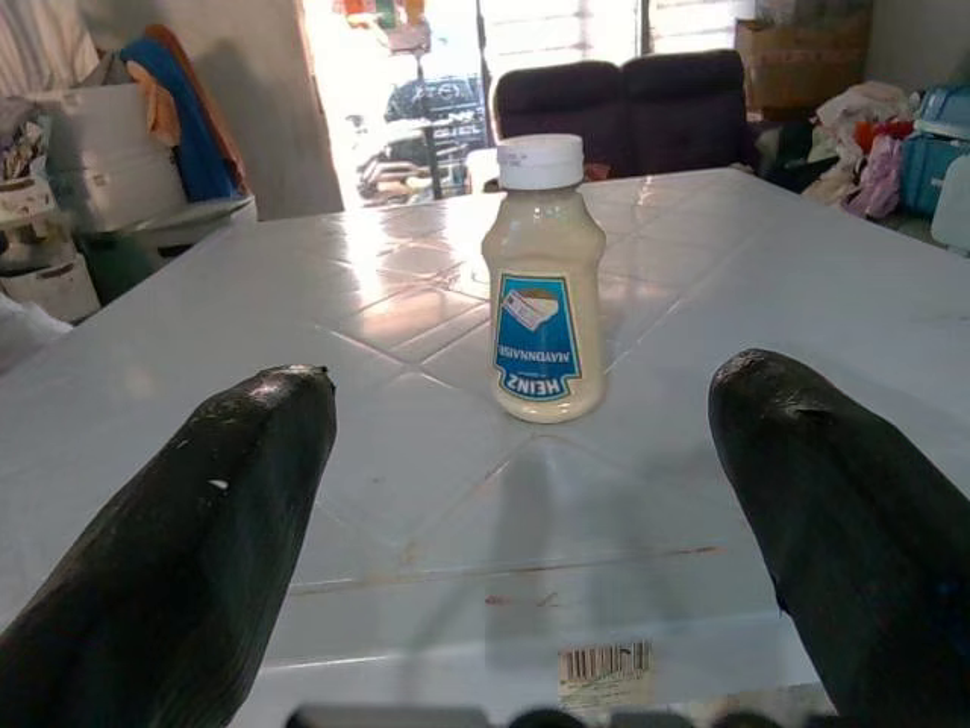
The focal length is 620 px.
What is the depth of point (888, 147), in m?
1.43
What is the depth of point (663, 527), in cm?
23.4
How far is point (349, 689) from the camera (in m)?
0.19
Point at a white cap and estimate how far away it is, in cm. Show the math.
Position in the image: (537, 160)
Opposite edges: (499, 161), (582, 161)
Apparent size = 582 − 499 = 83 px
Physical size ≈ 3.8 cm
Distance = focal length × physical size ÷ apparent size = 620 × 3.8 ÷ 83 = 28.4 cm
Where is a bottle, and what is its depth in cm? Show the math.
Position in the image: (543, 243)
Opposite edges: (543, 135), (543, 422)
Apparent size = 422 − 135 = 287 px
Physical size ≈ 13.4 cm
Distance = focal length × physical size ÷ apparent size = 620 × 13.4 ÷ 287 = 28.9 cm
